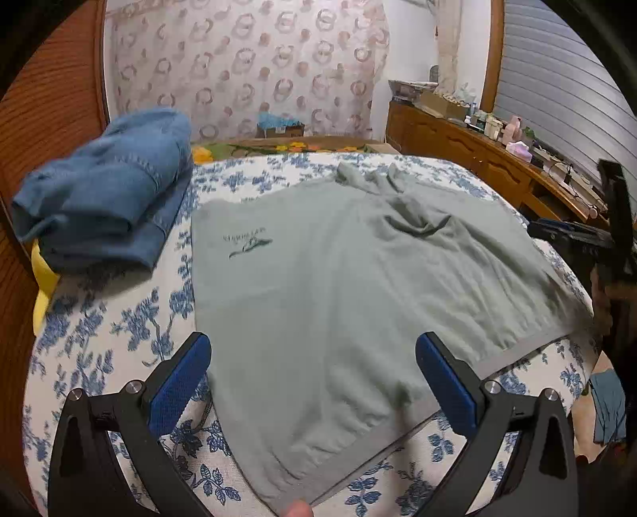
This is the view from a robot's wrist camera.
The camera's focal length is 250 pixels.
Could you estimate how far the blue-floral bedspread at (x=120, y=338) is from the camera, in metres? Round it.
0.13 m
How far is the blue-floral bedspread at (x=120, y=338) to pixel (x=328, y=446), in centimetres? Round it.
15 cm
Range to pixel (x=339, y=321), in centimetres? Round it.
16 cm
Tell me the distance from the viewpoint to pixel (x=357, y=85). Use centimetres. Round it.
158 cm
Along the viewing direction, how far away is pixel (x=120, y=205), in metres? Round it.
0.14 m
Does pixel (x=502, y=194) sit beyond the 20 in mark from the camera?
yep
